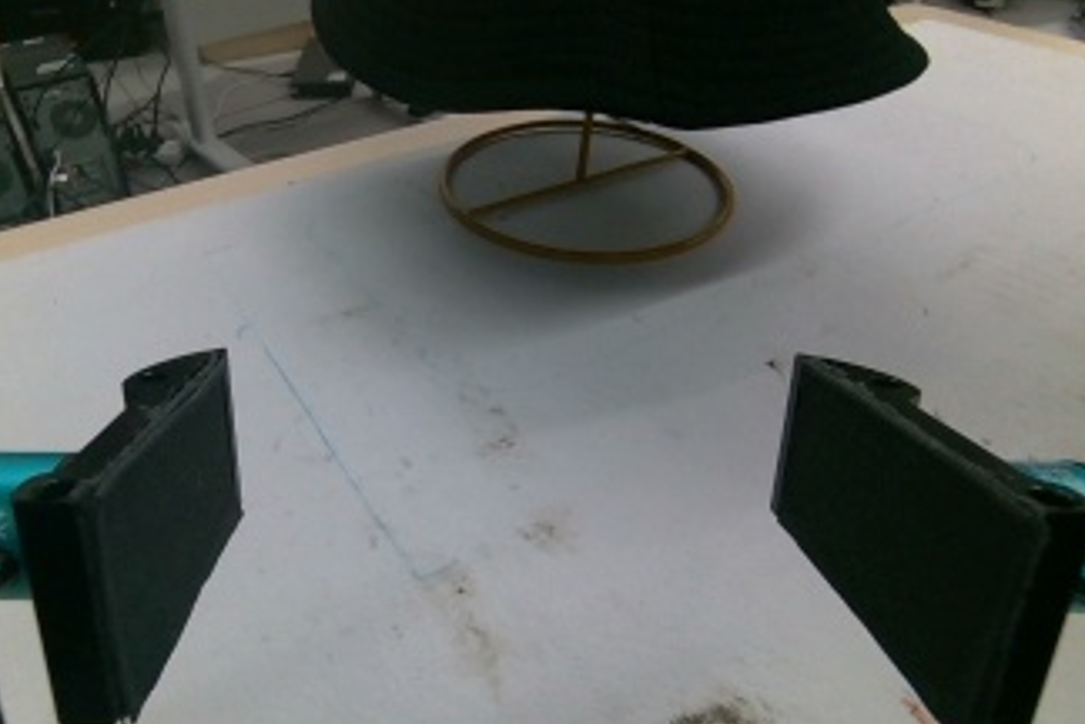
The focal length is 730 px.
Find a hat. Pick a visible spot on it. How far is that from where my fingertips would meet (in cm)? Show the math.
Where the fingertips would meet: pixel (497, 407), depth ≈ 11.4 cm
Hat: pixel (678, 41), depth ≈ 26.2 cm
Ahead = object depth - fingertip depth = 26.2 - 11.4 = 14.8 cm
Right of the fingertips ≈ 7.8 cm
Down from the fingertips ≈ -12.2 cm
Total distance = √(ahead² + right² + down²) = √(14.8² + 7.8² + (-12.2)²) = 20.7 cm
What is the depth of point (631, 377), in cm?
28.8
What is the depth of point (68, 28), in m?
2.390
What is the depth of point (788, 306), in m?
0.322
